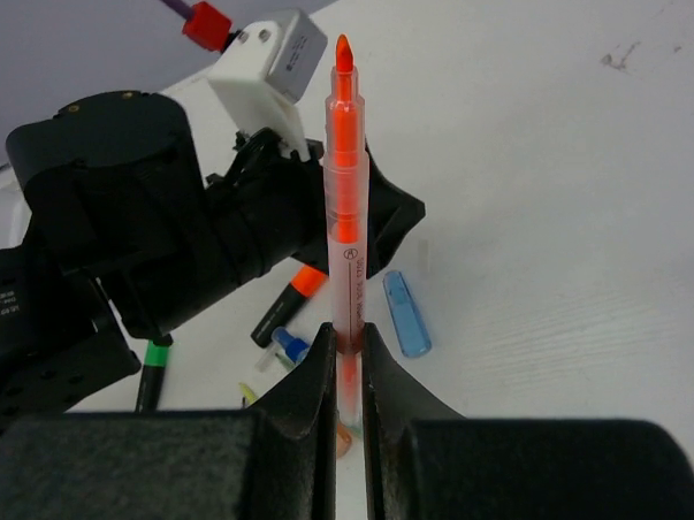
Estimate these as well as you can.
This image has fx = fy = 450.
distance from pixel [596, 236] to the orange pen seen at [344, 193] is roughly 0.349 m
distance from pixel [343, 352] to pixel [615, 466] is roughly 0.110 m
distance from pixel [154, 35] to pixel [452, 322] is roughly 0.601 m
